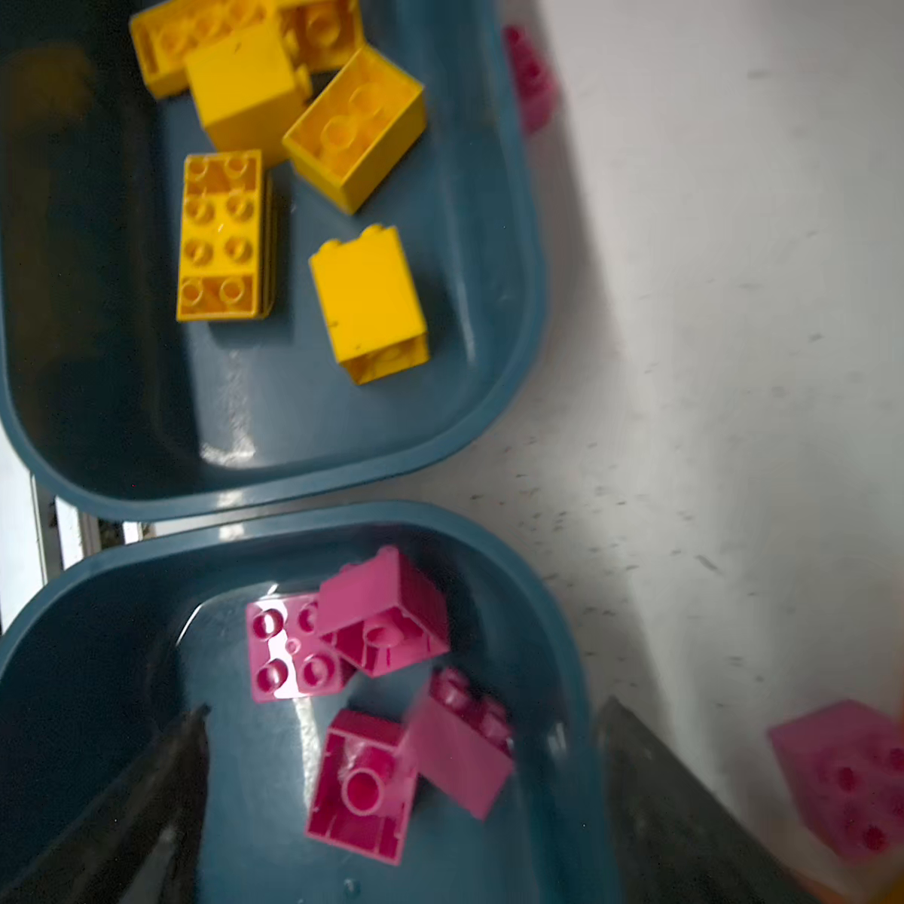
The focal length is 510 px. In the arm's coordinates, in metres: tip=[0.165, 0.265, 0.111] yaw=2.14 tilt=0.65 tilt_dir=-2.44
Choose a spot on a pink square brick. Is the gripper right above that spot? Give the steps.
Pink square brick: at (297, 667)
Where the gripper would land: (423, 657)
Error right in the image: about -0.043 m
Error up in the image: about -0.006 m
Image right, in the arm's axes = (cos(yaw), sin(yaw)) = (cos(2.14), sin(2.14)) = (-0.539, 0.842)
Image up, in the arm's axes = (-sin(yaw), cos(yaw)) = (-0.842, -0.539)
Move = error right * image right + error up * image up = -0.043 * (-0.539, 0.842) + (-0.006) * (-0.842, -0.539) = (0.028, -0.033) m
New position = tip + move = (0.165, 0.265) + (0.028, -0.033) = (0.193, 0.232) m
Distance to move = sqrt(0.028^2 + (-0.033)^2) = 0.043 m
Lined up (within 0.02 m)? 0.043 >= 0.02, so no
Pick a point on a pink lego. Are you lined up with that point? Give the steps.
Pink lego: at (844, 751)
Where the gripper would land: (423, 657)
Error right in the image: about 0.130 m
Error up in the image: about -0.027 m
Image right, in the arm's axes = (cos(yaw), sin(yaw)) = (cos(2.14), sin(2.14)) = (-0.539, 0.842)
Image up, in the arm's axes = (-sin(yaw), cos(yaw)) = (-0.842, -0.539)
Move = error right * image right + error up * image up = 0.130 * (-0.539, 0.842) + (-0.027) * (-0.842, -0.539) = (-0.047, 0.124) m
New position = tip + move = (0.165, 0.265) + (-0.047, 0.124) = (0.118, 0.389) m
Distance to move = sqrt((-0.047)^2 + 0.124^2) = 0.133 m
Lined up (within 0.02 m)? 0.133 >= 0.02, so no
